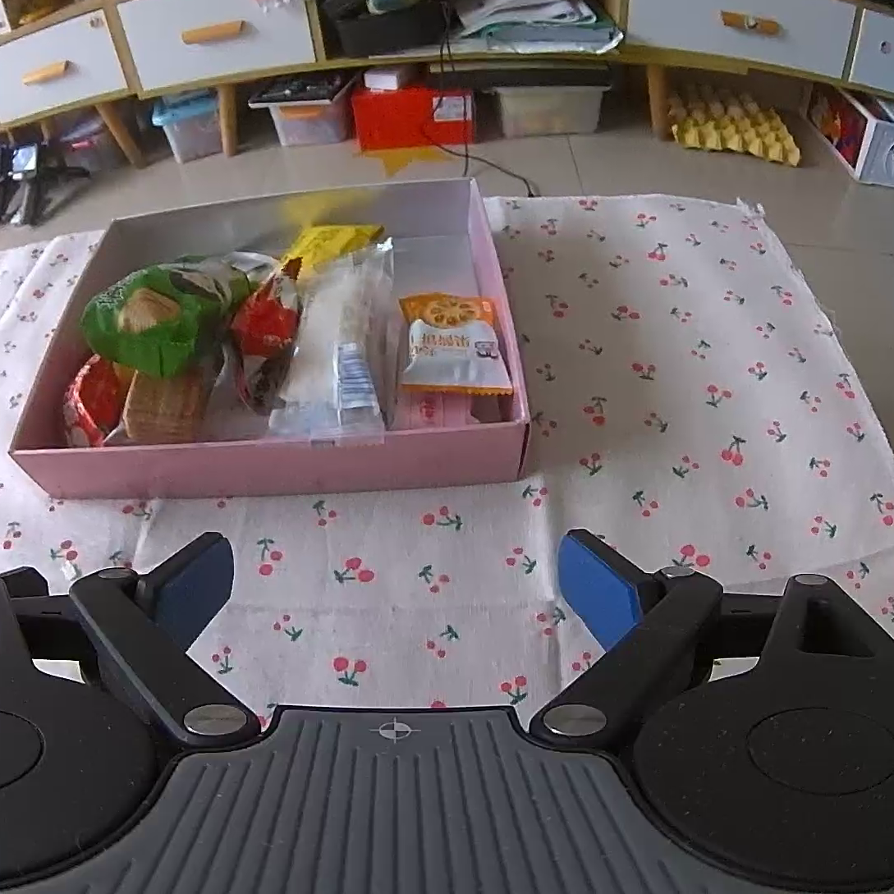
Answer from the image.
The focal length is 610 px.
Input: is the orange-and-white packet at (451, 332) thinner than 1 inch across
(Y/N)
Output: N
Input: Find the distance between the yellow packet at (314, 247) and the camera. Answer in inches. Round it.
Output: It's 14 inches away.
Input: hey which is further back, the pink-sided box at (437, 225) or the orange-and-white packet at (451, 332)
Output: It would be the pink-sided box.
Input: I want to know how far the cherry-print cloth at (707, 428) is from the pink-sided box at (437, 225). Answer in inches. Round it.
Output: Close to 8 inches.
